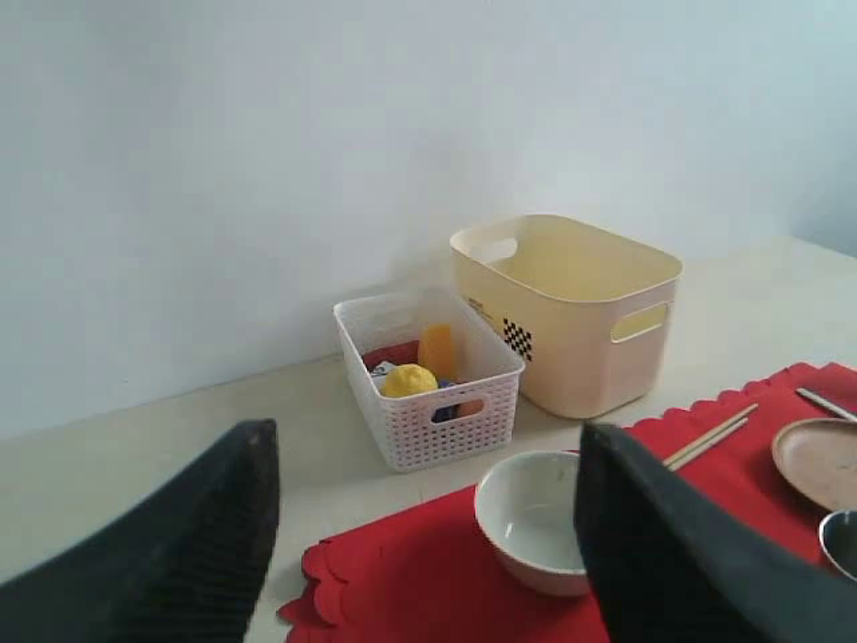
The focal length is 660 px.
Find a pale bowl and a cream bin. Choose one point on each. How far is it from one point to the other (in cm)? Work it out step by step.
Pale bowl: pixel (530, 516), depth ≈ 54.2 cm
Cream bin: pixel (576, 314), depth ≈ 61.4 cm
Gap in the image plane ≈ 17.2 cm
Depth gap = 61.4 − 54.2 = 7.2 cm
Total distance = √(gap in the image plane² + depth gap²) = √(17.2² + 7.2²) = 18.6 cm
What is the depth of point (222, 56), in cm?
62.5
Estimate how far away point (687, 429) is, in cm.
65.7
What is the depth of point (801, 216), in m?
1.103
